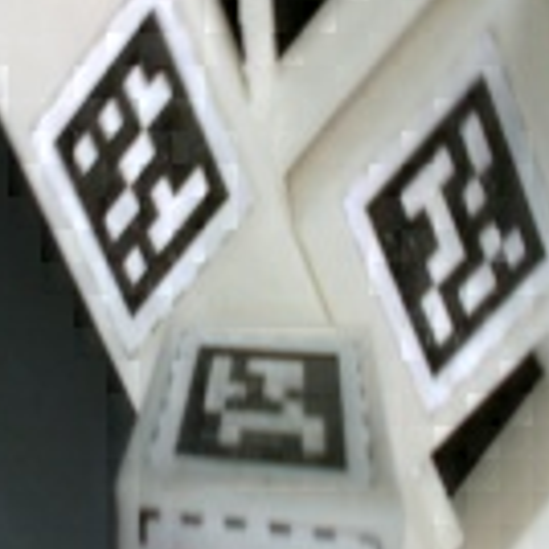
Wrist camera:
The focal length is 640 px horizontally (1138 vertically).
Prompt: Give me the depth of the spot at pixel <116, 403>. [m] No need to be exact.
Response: 0.21 m

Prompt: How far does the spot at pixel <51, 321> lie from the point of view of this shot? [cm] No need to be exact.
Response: 21 cm

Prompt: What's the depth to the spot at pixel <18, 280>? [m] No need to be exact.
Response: 0.20 m

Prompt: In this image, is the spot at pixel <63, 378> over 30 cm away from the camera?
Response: no

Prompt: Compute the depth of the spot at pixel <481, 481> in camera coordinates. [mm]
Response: 202 mm

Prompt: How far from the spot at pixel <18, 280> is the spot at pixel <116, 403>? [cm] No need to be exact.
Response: 4 cm

